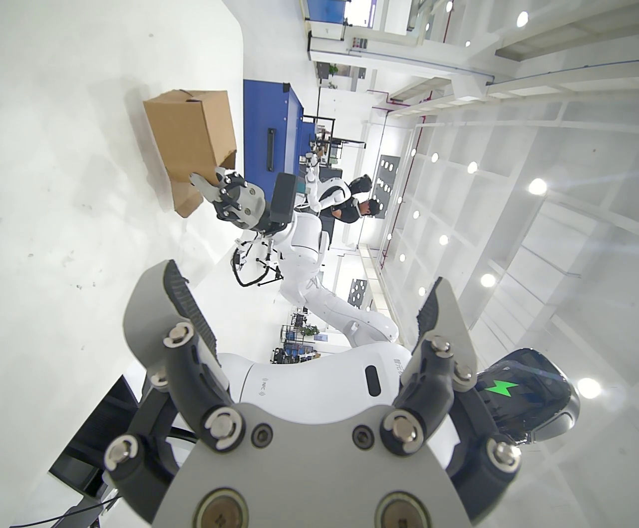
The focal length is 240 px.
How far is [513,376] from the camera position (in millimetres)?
483

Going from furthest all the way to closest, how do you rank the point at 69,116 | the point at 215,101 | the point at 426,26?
the point at 426,26
the point at 215,101
the point at 69,116

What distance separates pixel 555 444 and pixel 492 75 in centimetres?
593.6

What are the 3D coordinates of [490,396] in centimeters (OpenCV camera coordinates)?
(38.4, 26.9, 48.6)

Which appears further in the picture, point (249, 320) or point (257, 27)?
point (249, 320)

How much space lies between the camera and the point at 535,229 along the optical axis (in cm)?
361.3

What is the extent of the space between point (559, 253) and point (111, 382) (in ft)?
16.05

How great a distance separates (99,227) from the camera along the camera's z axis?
280mm

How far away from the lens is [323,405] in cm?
45.0

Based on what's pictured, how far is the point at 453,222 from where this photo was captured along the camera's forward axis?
17.044ft

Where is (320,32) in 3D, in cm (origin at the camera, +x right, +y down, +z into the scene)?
(20.6, -520.6, 494.8)

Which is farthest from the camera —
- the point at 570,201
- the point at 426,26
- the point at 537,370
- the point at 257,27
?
the point at 426,26

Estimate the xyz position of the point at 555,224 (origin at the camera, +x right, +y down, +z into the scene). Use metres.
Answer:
(3.619, -0.678, 3.304)

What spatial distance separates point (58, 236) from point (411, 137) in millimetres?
8388

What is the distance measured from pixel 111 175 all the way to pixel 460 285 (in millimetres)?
5698

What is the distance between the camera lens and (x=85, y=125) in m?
0.24

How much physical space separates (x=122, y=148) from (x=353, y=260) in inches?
293.87

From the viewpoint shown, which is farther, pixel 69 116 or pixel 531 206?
pixel 531 206

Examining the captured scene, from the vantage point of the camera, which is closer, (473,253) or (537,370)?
(537,370)

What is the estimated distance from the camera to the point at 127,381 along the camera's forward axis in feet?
2.63

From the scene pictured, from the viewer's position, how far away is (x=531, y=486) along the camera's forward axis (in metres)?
2.74

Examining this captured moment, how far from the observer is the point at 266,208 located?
0.42m

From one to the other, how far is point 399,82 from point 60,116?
27.744 ft
